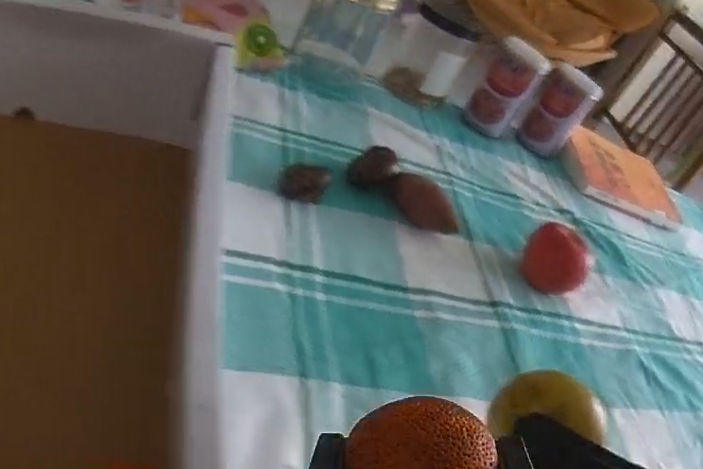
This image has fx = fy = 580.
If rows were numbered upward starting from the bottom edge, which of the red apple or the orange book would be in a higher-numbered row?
the orange book
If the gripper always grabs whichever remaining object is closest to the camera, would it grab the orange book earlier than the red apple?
no
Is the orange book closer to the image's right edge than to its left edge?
yes
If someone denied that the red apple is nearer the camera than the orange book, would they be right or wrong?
wrong
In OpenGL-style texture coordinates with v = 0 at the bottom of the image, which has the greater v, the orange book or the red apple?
the orange book
